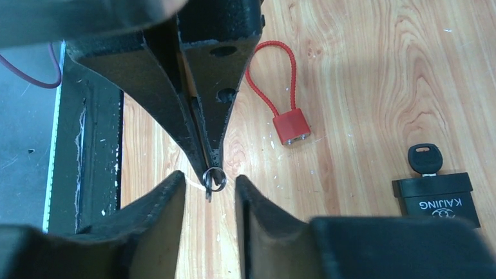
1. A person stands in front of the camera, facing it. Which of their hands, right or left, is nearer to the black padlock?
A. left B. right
A. left
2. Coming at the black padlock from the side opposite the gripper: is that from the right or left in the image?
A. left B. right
B. right
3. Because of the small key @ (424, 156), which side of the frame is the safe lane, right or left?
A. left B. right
A. left
